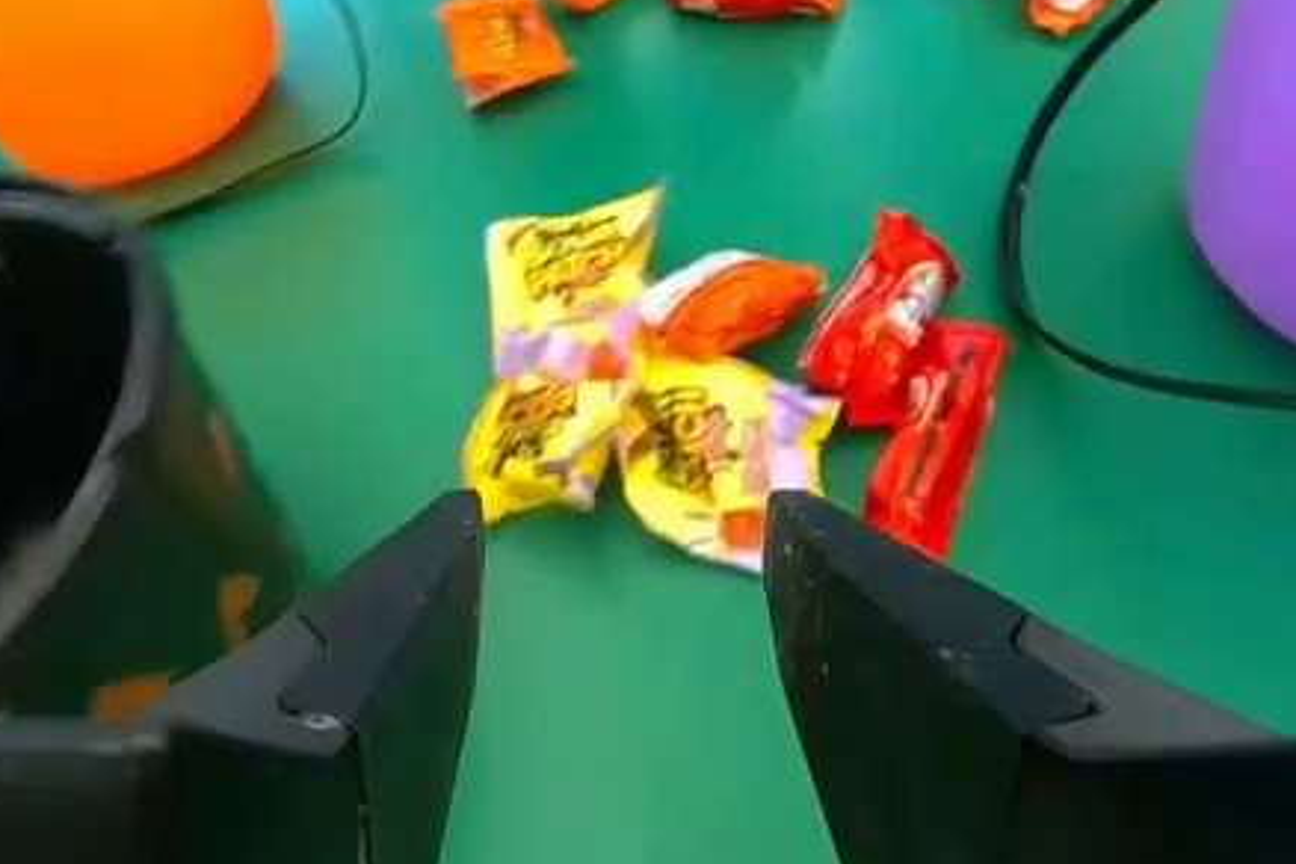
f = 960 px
Query: Pushing the red candy at (871, 324) in a straight line until it touches the yellow Sour Patch packet at (537, 454): which way does the red candy at (871, 324) travel in the camera's view, right or left?
1) right
2) left
Result: 2) left
Query: If I crop a thin strip at a time from the left side, which of the orange packet at (504, 42) or the red candy at (871, 324) stays in the picture longer?
1) the orange packet
2) the red candy
Result: 2) the red candy
Query: If I tell someone to run a cable straight from the camera to one object, which needs less cable, the orange packet at (504, 42) or the yellow Sour Patch packet at (537, 454)?
1) the yellow Sour Patch packet
2) the orange packet
Result: 1) the yellow Sour Patch packet
Query: If the two objects were actually the same size, which would look smaller in the image, the orange packet at (504, 42) or the red candy at (871, 324)?
1) the red candy
2) the orange packet
Result: 2) the orange packet
